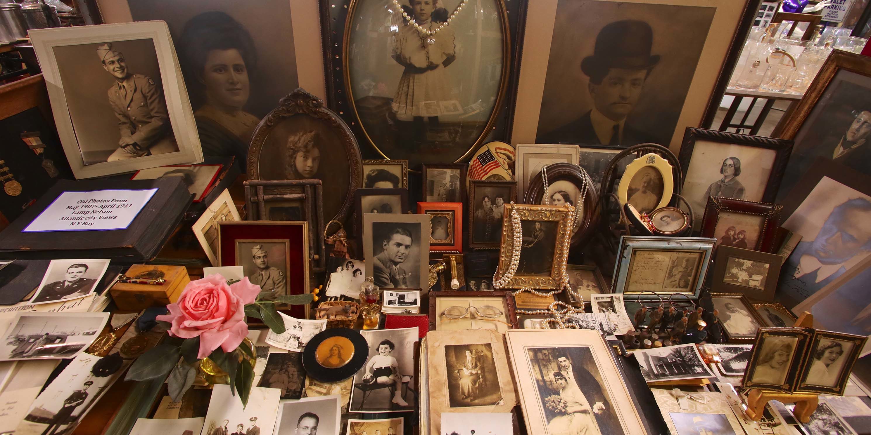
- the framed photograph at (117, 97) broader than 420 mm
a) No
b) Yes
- a)
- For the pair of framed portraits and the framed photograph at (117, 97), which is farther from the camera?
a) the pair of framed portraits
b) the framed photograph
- b)
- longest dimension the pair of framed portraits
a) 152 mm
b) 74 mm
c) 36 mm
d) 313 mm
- a)
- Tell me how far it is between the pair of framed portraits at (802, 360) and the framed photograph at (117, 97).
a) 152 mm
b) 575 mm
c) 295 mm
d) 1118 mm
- d)
